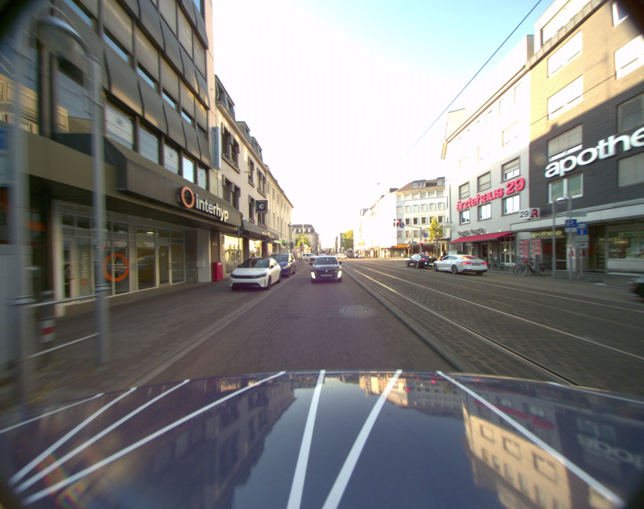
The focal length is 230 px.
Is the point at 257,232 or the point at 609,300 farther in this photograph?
the point at 257,232

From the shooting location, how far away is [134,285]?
9604 millimetres

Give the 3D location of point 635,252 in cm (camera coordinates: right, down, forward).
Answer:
(1691, -26, 1223)

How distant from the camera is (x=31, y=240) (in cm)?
538

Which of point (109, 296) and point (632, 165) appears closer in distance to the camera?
point (109, 296)

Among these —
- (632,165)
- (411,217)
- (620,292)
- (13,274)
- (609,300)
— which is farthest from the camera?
(411,217)

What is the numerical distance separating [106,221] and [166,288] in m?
4.34

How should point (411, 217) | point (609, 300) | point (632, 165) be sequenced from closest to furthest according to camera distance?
point (609, 300), point (632, 165), point (411, 217)

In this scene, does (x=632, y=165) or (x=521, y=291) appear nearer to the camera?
(x=521, y=291)

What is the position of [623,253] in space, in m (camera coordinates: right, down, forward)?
(18.67, -0.22, 14.08)

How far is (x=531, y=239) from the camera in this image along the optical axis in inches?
712

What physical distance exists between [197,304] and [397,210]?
55.1 m

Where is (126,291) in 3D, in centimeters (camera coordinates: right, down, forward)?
(-814, 142, 936)

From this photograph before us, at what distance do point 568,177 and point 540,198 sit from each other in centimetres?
219

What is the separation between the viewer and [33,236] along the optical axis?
17.3 ft

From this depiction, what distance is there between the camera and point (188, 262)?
13146 mm

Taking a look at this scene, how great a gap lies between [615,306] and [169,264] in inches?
688

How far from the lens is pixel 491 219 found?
22397 millimetres

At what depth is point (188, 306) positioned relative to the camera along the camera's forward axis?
755 cm

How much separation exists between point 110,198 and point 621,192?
22770mm

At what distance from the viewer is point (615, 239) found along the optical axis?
48.8ft

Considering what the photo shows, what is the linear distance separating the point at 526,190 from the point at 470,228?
25.0 ft

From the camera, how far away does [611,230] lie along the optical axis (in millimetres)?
15440
